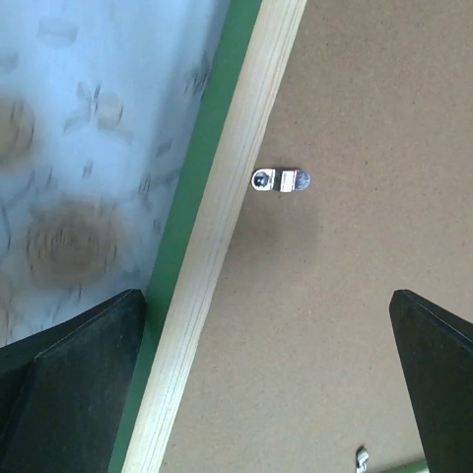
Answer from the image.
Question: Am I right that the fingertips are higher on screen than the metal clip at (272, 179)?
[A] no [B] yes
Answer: A

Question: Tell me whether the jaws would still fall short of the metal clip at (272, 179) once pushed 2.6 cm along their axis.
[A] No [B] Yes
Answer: B

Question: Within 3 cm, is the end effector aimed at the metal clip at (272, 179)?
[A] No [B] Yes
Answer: B

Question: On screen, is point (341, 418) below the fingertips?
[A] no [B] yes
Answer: B

